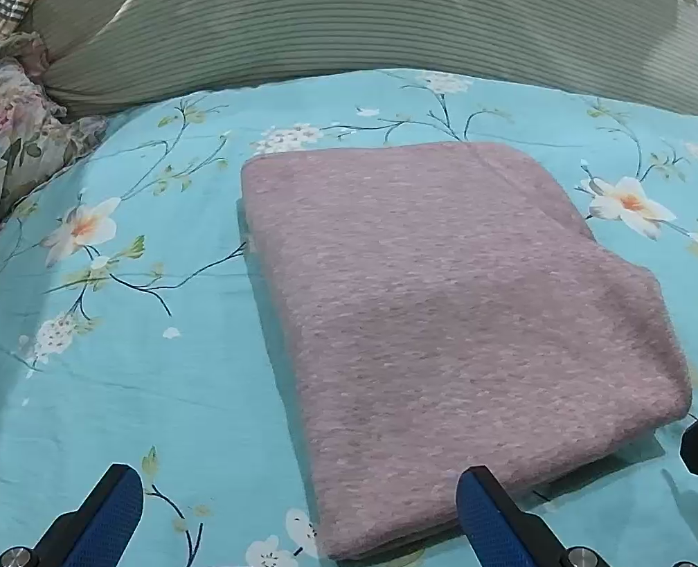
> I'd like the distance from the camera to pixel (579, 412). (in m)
0.173m
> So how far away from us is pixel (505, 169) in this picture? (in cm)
30.6cm
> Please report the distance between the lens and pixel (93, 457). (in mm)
203mm
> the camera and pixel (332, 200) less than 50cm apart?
yes
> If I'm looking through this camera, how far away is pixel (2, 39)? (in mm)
408mm
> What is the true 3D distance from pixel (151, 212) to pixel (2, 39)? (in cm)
44.5cm
